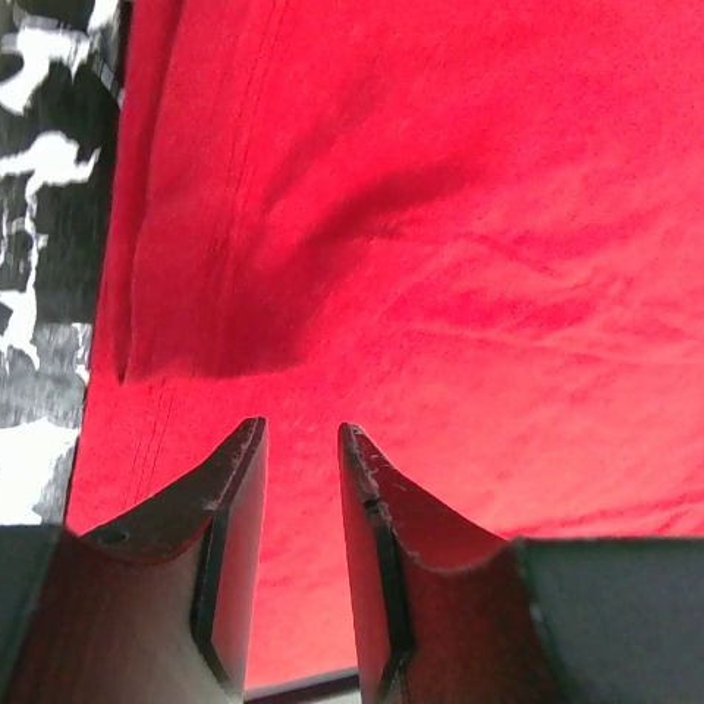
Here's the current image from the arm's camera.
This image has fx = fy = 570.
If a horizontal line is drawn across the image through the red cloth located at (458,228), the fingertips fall below it.
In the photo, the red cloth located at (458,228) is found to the right of the gripper.
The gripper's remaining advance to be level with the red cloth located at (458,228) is 54mm.
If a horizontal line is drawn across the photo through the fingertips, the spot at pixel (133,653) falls below it.
